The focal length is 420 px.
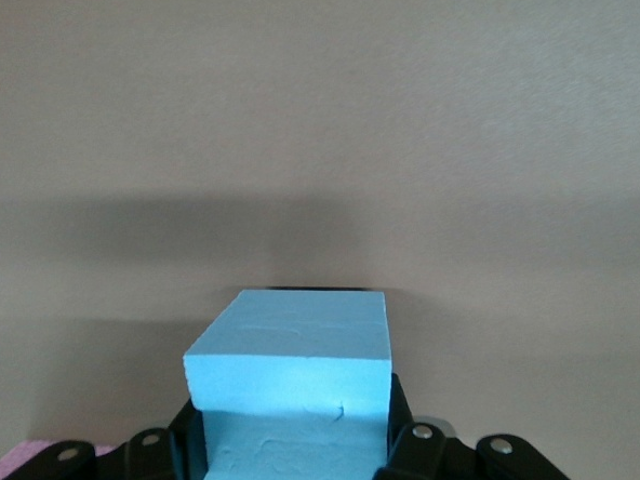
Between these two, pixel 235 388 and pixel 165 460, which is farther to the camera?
pixel 235 388

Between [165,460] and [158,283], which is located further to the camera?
[158,283]

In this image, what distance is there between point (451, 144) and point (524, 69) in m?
0.04

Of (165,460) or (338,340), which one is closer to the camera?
(165,460)

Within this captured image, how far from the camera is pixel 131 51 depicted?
0.18m

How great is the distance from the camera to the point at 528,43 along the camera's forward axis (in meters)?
0.16

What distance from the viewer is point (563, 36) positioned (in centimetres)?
15.8

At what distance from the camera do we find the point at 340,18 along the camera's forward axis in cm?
16.7

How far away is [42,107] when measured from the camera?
7.46 inches

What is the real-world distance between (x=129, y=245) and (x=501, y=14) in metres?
0.19

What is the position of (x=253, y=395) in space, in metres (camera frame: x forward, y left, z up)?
(0.124, 0.020, -0.046)

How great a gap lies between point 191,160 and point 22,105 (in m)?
0.08

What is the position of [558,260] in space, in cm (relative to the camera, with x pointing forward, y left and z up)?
(17.4, -10.1, -0.8)

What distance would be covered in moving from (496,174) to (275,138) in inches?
3.70

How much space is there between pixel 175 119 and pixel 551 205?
164 millimetres

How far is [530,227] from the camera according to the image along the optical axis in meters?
0.17

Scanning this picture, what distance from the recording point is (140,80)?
18.2 centimetres

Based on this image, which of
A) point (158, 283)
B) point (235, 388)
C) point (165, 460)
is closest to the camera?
point (165, 460)

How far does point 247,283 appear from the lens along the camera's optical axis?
0.19 metres

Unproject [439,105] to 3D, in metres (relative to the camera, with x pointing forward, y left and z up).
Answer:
(0.168, -0.048, 0.055)

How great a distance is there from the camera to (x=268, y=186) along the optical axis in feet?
0.60

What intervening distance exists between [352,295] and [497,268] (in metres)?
0.06

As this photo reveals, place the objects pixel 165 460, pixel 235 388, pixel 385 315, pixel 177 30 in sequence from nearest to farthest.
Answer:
pixel 165 460 → pixel 235 388 → pixel 385 315 → pixel 177 30
